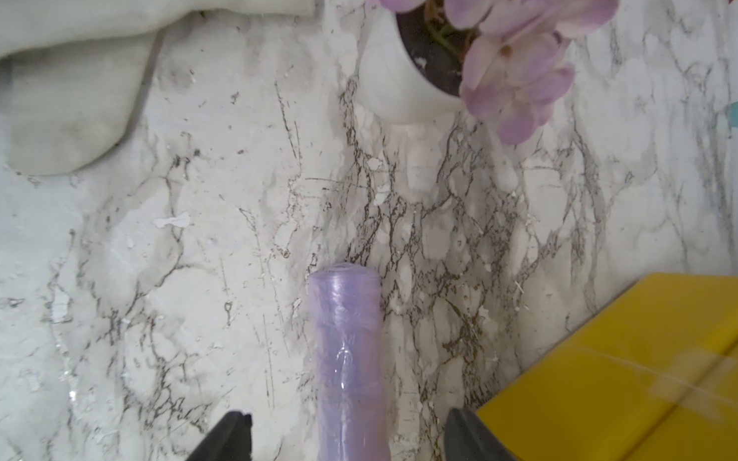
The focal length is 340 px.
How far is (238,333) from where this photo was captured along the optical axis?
0.544 ft

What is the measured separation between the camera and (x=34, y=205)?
5.27 inches

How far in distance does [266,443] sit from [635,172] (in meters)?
0.33

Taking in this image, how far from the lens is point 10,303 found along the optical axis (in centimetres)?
12.9

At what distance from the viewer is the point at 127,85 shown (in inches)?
5.67

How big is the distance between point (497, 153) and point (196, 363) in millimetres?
219

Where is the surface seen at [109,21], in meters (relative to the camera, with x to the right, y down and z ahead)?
(-0.108, -0.080, 0.132)

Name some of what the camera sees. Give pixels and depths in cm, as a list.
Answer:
- counter (66, 309): 13.7 cm

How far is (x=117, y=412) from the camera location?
0.14 m

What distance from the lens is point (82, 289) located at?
140 mm

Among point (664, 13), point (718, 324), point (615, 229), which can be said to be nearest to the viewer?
point (718, 324)

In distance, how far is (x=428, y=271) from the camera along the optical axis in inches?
8.38

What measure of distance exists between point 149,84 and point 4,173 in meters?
0.07

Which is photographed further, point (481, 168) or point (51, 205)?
point (481, 168)

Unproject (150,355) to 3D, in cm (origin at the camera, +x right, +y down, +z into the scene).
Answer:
(-10.5, 5.6, 14.9)

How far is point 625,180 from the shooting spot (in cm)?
29.1

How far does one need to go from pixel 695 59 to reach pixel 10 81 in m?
0.50

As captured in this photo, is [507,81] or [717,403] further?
[717,403]
